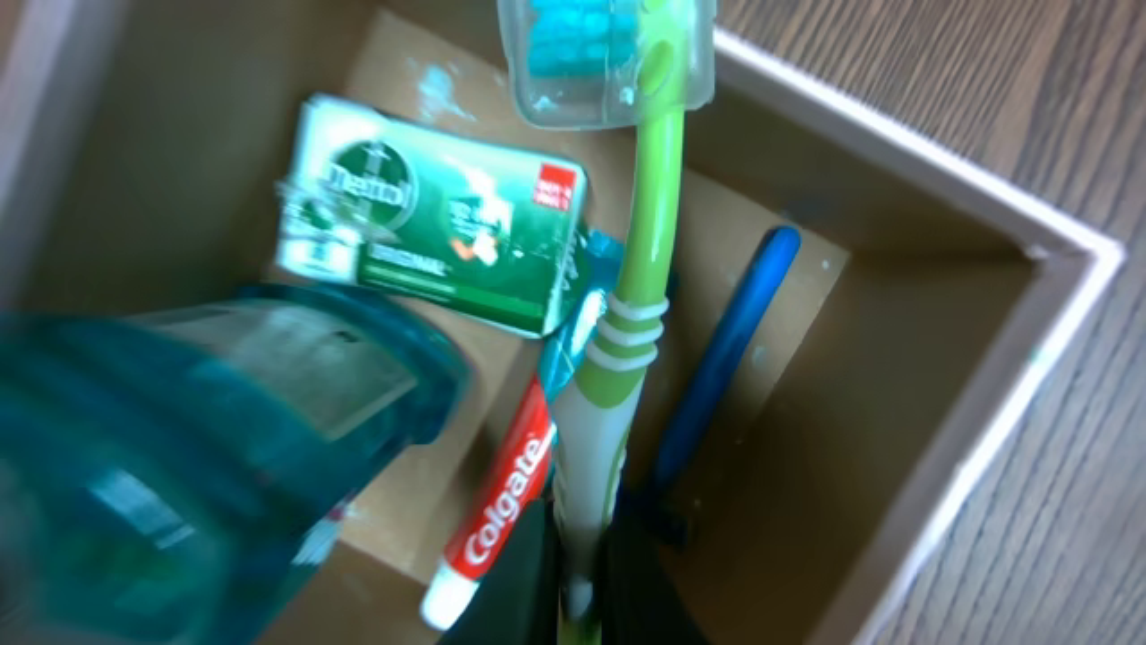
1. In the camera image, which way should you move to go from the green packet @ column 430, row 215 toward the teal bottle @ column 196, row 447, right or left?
Left
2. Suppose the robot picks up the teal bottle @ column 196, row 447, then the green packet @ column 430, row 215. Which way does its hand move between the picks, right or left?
Right
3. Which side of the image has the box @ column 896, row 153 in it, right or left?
Right
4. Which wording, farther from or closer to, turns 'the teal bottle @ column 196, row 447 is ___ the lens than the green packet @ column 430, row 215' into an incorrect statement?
Farther from
